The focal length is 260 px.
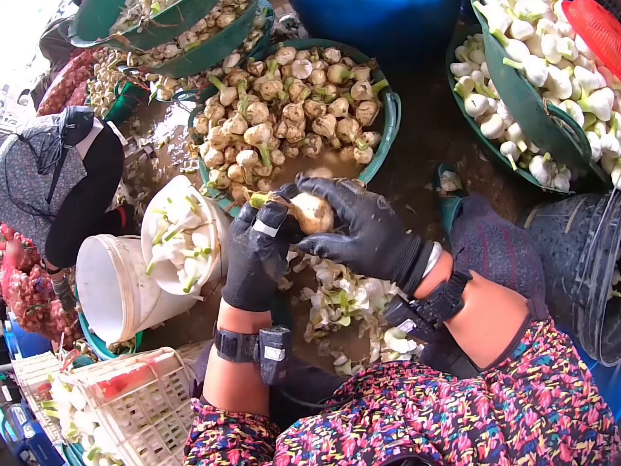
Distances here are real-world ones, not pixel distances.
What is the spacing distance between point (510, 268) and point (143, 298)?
750mm

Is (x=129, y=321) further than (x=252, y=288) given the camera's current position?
Yes

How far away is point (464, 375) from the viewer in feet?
0.851

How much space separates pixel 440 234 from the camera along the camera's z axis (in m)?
0.666

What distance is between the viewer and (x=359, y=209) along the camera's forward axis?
23.2 cm

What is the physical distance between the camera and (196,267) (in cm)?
55.5

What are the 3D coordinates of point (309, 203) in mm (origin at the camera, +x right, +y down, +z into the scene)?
(-1, -30, 266)

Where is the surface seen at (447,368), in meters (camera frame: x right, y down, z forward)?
(0.200, 0.198, 0.294)

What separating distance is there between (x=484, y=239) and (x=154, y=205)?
29.02 inches

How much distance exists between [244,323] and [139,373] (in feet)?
1.106

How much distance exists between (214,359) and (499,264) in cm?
36.0

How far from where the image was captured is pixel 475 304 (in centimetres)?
20.4

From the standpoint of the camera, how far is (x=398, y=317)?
10.05 inches

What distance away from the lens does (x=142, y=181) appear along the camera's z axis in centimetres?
95.9

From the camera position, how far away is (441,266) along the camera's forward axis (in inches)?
8.66

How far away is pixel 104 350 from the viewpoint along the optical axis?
73.3cm

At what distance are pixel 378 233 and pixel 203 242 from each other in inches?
18.10

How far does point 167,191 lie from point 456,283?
670 mm

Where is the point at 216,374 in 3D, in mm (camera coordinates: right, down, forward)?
(-112, 170, 256)
